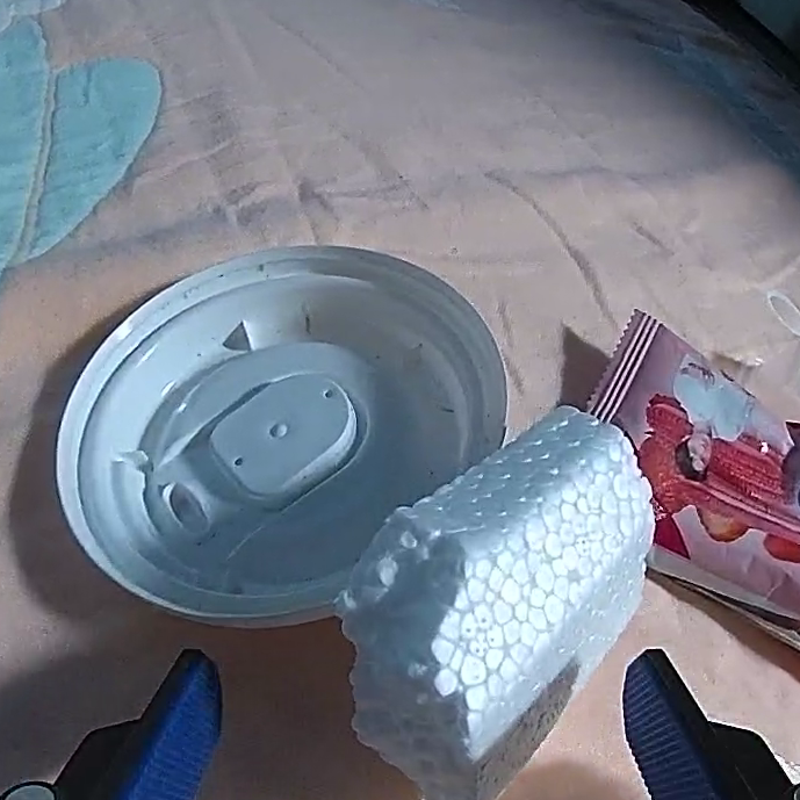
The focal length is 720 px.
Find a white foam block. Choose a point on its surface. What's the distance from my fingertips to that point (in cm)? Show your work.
Where the fingertips would meet: pixel (415, 665), depth: about 13.1 cm
White foam block: pixel (492, 592), depth: about 10.1 cm
Ahead = object depth - fingertip depth = 10.1 - 13.1 = -3.0 cm
Right of the fingertips: about 1.1 cm
Down from the fingertips: about -1.9 cm
Total distance = sqrt(ahead^2 + right^2 + down^2) = sqrt((-3.0)^2 + 1.1^2 + (-1.9)^2) = 3.7 cm
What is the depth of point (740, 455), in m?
0.20
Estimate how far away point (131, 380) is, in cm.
15.5
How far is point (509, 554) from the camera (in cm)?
10.3
